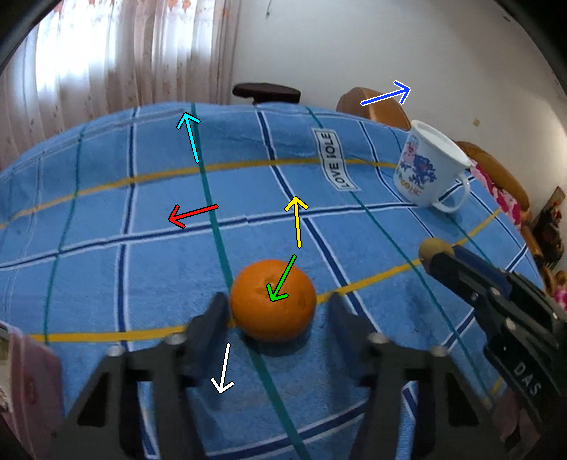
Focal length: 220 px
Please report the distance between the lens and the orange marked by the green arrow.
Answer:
Roughly 98 millimetres from the viewpoint.
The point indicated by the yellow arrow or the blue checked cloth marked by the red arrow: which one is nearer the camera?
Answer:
The blue checked cloth marked by the red arrow is closer to the camera.
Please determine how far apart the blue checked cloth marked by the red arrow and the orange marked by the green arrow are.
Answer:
~118 millimetres
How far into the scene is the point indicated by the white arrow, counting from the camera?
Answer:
It's roughly 92 millimetres from the lens.
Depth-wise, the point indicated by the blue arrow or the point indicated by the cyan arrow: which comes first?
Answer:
The point indicated by the cyan arrow is the nearer one.
